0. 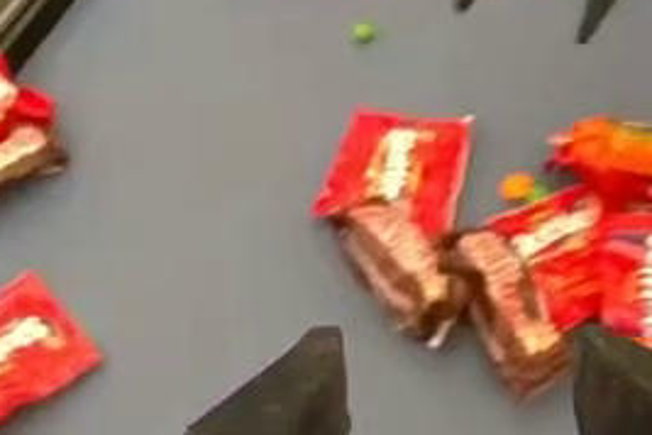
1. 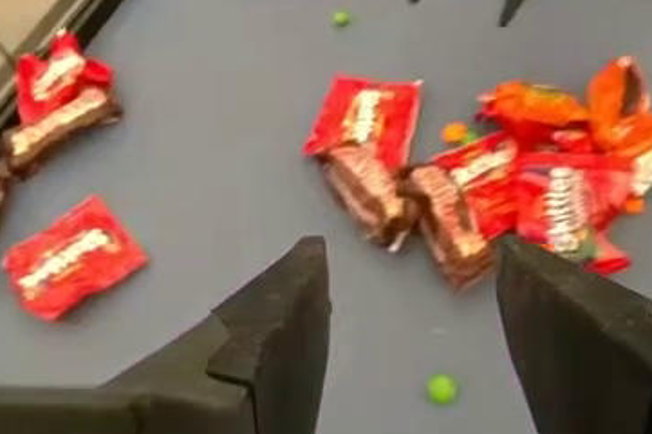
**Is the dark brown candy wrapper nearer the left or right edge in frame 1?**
Right

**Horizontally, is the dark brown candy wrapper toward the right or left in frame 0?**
Right

